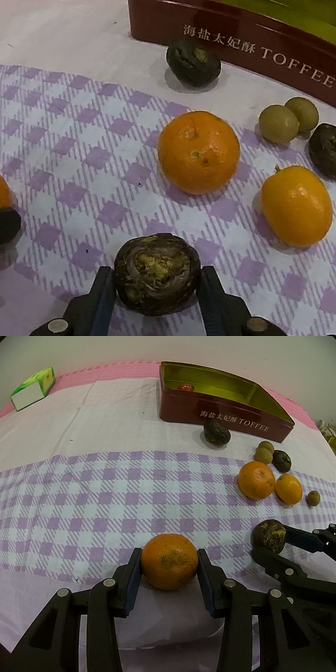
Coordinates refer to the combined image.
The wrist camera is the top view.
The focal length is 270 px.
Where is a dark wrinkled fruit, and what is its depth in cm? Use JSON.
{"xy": [156, 280], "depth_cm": 10.5}
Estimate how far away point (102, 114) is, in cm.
16.8
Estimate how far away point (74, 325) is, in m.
0.080
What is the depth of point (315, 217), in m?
0.109
